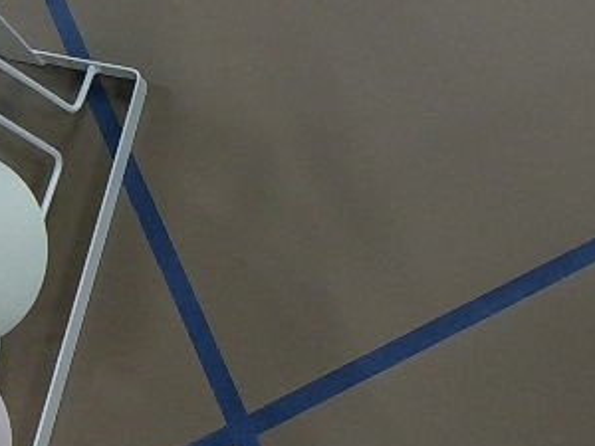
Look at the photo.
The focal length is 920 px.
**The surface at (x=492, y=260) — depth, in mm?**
417 millimeters

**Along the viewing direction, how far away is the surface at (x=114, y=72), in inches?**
17.8 inches

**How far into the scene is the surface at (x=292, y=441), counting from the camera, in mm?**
411 millimeters

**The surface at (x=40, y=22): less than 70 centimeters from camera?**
Yes

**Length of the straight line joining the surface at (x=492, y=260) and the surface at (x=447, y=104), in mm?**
78 millimeters

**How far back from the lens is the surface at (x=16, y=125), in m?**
0.433 meters

